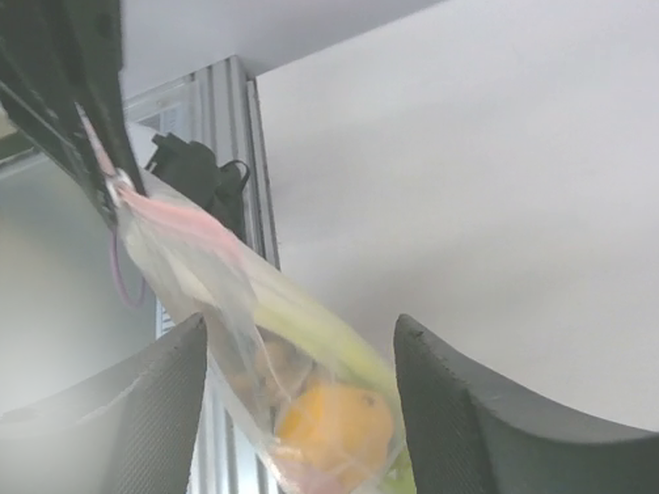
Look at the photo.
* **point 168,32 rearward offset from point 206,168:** 22cm
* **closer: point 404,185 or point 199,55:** Point 404,185
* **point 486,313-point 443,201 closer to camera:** Point 486,313
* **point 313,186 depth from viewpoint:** 62cm
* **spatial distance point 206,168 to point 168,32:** 34cm
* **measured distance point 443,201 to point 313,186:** 16cm
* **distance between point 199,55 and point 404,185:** 41cm
